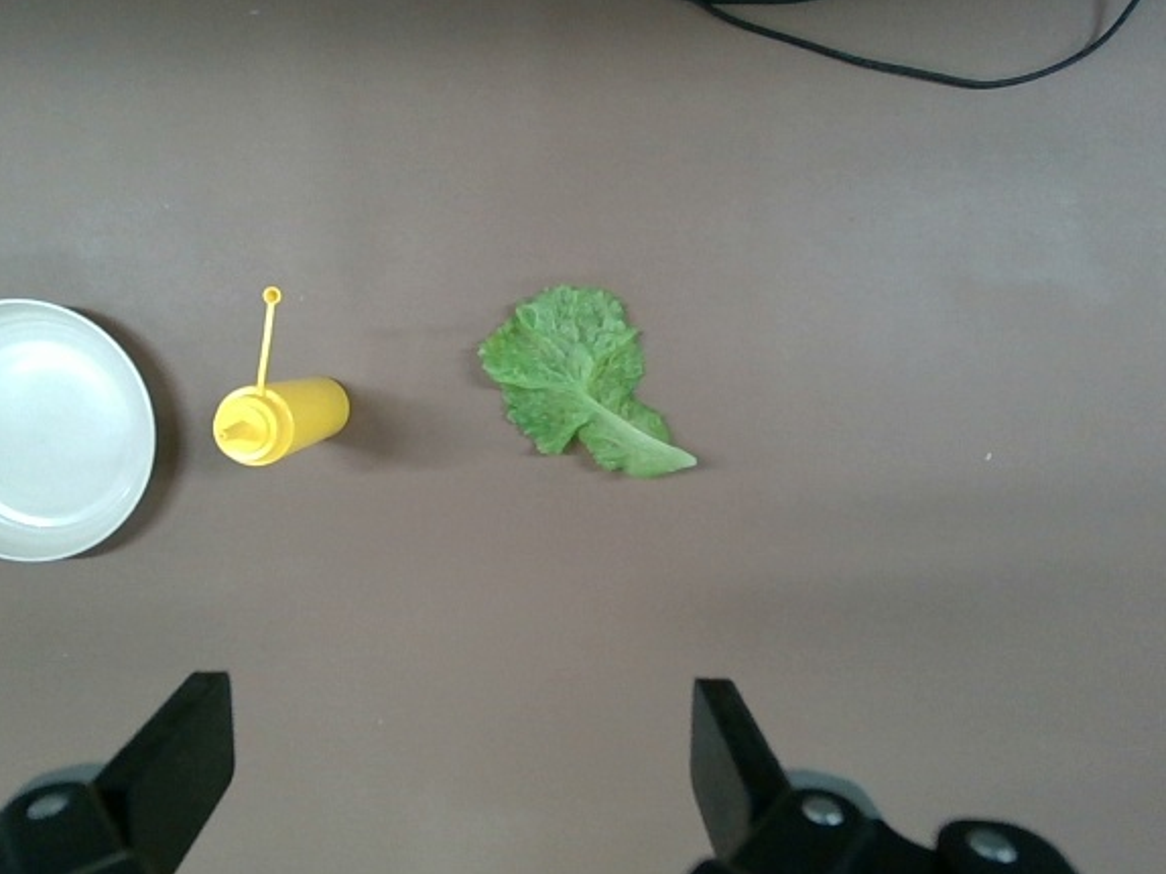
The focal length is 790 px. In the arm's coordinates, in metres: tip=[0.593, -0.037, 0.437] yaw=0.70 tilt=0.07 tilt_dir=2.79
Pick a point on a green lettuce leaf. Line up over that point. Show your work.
Green lettuce leaf: pixel (579, 381)
Going straight down, the gripper lands at: (523, 457)
Offset right in the image ≈ 0.043 m
Offset up in the image ≈ 0.058 m
Image right, in the arm's axes = (cos(yaw), sin(yaw)) = (cos(0.70), sin(0.70)) = (0.765, 0.644)
Image up, in the arm's axes = (-sin(yaw), cos(yaw)) = (-0.644, 0.765)
Move = offset right * image right + offset up * image up = 0.043 * (0.765, 0.644) + 0.058 * (-0.644, 0.765) = (-0.004, 0.072) m
Target = tip + move = (0.593, -0.037) + (-0.004, 0.072) = (0.589, 0.035) m
Distance to move = sqrt((-0.004)^2 + 0.072^2) = 0.072 m
Lined up before the move (within 0.02 m)? 0.072 >= 0.02, so no
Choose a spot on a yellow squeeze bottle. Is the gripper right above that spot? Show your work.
Yellow squeeze bottle: pixel (279, 419)
Going straight down, the gripper lands at: (523, 457)
Offset right in the image ≈ -0.138 m
Offset up in the image ≈ 0.041 m
Image right, in the arm's axes = (cos(yaw), sin(yaw)) = (cos(0.70), sin(0.70)) = (0.765, 0.644)
Image up, in the arm's axes = (-sin(yaw), cos(yaw)) = (-0.644, 0.765)
Move = offset right * image right + offset up * image up = -0.138 * (0.765, 0.644) + 0.041 * (-0.644, 0.765) = (-0.132, -0.058) m
Target = tip + move = (0.593, -0.037) + (-0.132, -0.058) = (0.461, -0.095) m
Distance to move = sqrt((-0.132)^2 + (-0.058)^2) = 0.144 m
Lined up (within 0.02 m)? 0.144 >= 0.02, so no
